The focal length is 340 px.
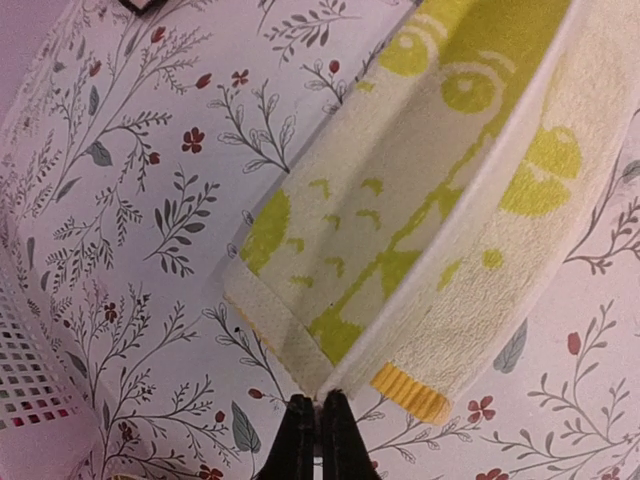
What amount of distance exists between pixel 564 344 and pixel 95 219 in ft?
0.958

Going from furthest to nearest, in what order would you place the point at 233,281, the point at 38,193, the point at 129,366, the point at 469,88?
the point at 38,193 > the point at 129,366 > the point at 233,281 > the point at 469,88

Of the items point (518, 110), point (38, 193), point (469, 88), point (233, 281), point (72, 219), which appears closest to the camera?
point (518, 110)

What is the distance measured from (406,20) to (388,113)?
0.060 m

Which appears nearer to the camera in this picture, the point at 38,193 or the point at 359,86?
the point at 359,86

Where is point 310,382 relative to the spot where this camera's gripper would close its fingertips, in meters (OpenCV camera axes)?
(-0.003, 0.012, 0.044)

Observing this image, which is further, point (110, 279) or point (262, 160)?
point (110, 279)

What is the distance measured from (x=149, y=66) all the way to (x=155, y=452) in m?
0.272

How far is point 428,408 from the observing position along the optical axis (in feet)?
0.451

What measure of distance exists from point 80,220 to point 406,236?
0.747 ft

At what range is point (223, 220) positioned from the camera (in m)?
0.176

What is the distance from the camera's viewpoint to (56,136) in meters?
0.234

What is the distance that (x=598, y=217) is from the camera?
12.3cm

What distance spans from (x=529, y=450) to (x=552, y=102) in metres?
0.170

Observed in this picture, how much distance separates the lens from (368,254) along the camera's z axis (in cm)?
14.1

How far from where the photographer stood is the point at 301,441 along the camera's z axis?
68 millimetres

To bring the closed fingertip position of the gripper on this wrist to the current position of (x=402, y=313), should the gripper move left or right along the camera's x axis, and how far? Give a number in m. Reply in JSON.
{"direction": "right", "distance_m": 0.032}

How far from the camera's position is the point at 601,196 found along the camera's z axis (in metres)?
0.122

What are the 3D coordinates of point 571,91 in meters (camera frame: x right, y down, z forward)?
(0.124, -0.070, 0.124)

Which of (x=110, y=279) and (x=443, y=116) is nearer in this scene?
(x=443, y=116)

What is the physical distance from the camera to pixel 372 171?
14.7 centimetres

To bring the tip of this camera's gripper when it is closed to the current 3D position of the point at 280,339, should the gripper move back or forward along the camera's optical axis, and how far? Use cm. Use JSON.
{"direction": "forward", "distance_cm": 5.6}

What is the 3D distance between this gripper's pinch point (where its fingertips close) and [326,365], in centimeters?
4.3

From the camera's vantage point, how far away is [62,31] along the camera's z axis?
0.256 m

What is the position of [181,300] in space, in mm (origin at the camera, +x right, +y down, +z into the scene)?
(-77, 37, 181)

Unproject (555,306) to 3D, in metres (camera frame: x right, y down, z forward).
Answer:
(0.109, 0.033, 0.127)

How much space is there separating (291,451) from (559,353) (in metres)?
0.134
